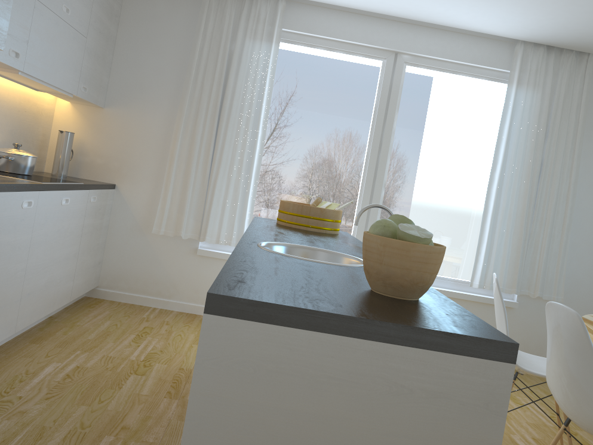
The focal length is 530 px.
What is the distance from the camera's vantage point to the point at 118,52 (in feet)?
14.0

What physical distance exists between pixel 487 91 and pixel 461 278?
1631 millimetres

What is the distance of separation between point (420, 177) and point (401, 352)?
3.68 meters

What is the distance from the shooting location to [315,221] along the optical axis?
9.74 ft

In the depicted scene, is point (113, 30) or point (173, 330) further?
point (113, 30)

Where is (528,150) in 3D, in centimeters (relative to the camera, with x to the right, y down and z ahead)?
(193, -60, 439)

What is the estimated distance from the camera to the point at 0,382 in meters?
2.61

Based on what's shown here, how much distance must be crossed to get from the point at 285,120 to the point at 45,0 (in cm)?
205

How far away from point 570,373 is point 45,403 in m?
2.25

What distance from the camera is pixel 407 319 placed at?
3.49 ft

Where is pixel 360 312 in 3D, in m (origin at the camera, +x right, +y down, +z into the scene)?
(0.13, 0.18, 1.05)

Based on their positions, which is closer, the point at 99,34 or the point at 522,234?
the point at 99,34

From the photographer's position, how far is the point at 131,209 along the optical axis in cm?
436

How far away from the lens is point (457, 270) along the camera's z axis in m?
4.61

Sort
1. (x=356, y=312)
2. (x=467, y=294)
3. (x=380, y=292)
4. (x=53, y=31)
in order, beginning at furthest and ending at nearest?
(x=467, y=294) > (x=53, y=31) > (x=380, y=292) > (x=356, y=312)

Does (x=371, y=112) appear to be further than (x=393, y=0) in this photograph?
Yes

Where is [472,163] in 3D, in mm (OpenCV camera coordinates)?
(1518, -507, 4551)

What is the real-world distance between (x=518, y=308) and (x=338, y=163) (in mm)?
1964

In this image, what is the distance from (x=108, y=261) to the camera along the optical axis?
4388 millimetres

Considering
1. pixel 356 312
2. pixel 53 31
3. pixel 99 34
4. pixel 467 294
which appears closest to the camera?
pixel 356 312

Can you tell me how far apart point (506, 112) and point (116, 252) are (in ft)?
11.3

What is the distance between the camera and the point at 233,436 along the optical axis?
1.01m

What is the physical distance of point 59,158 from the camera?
4.09 meters
